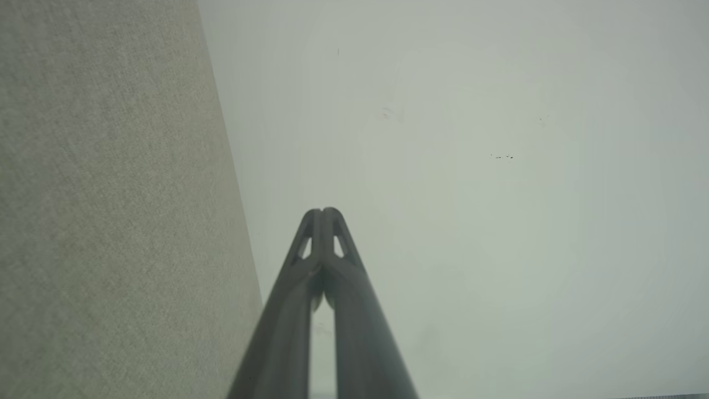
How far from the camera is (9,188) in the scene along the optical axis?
0.116 metres

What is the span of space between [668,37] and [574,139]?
0.219 m

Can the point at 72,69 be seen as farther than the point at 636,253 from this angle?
No

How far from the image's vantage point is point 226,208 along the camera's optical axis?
1.162ft

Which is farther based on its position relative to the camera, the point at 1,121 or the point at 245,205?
the point at 245,205

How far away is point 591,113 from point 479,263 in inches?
16.35

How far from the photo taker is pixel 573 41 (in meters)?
0.524

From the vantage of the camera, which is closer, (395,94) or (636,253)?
(395,94)

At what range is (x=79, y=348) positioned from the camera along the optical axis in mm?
151

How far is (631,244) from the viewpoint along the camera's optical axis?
29.03 inches

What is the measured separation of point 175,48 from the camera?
0.248 m

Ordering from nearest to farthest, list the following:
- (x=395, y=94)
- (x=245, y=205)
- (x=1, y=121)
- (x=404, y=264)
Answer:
(x=1, y=121)
(x=395, y=94)
(x=245, y=205)
(x=404, y=264)

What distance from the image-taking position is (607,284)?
79.7cm

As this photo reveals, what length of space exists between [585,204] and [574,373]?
0.582 meters

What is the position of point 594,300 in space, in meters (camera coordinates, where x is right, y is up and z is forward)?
(0.633, -0.268, 0.822)

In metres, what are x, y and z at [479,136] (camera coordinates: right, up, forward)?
(0.247, 0.125, 0.617)

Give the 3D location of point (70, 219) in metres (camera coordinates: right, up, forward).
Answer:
(-0.148, -0.011, 0.146)

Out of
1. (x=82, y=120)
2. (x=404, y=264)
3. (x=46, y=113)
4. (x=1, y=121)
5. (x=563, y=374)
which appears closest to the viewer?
(x=1, y=121)

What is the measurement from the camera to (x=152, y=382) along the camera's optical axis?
0.699 feet

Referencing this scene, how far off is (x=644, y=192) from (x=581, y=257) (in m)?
0.197

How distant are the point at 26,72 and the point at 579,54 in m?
0.710

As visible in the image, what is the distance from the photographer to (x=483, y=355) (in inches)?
36.19

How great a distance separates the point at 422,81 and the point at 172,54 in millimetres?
424
